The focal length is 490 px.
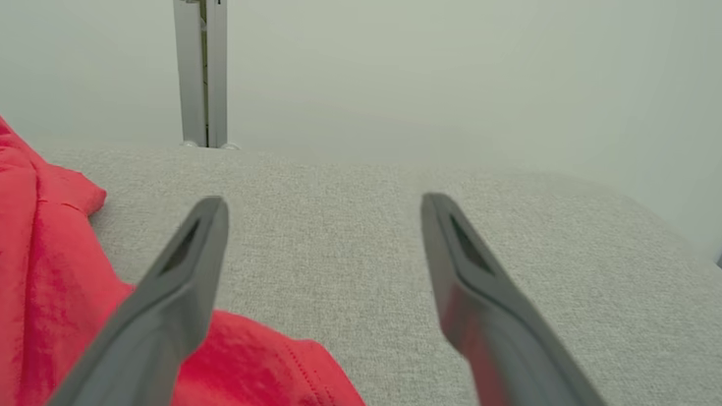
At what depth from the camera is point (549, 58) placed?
767 mm

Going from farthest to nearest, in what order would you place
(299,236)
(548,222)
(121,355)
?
(548,222), (299,236), (121,355)

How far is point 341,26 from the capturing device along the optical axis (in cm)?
71.9

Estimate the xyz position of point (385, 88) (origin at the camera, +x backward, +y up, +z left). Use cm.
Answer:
(-77.5, 18.2, -3.9)

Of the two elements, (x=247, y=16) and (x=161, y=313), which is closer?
(x=161, y=313)

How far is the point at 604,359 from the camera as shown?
0.310 metres

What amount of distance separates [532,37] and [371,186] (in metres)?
0.452

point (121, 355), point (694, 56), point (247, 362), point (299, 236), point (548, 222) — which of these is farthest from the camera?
point (694, 56)

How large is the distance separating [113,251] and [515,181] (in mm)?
388

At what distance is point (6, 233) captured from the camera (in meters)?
0.237

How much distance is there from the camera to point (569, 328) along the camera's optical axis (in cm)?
32.8

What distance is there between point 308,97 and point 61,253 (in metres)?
0.571

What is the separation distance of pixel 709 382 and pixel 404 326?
182mm

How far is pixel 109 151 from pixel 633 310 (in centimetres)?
45.7

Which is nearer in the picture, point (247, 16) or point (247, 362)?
point (247, 362)

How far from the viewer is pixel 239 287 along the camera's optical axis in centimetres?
30.7

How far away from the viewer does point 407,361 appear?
282 millimetres

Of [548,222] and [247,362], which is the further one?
[548,222]

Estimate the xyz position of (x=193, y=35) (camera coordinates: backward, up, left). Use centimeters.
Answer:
(-71.0, 25.7, 25.8)

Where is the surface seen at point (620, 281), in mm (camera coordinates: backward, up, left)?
(-385, -58, -191)

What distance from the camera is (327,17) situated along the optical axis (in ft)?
2.334

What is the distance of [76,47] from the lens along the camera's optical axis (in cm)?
69.9

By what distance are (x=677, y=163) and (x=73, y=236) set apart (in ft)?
3.081
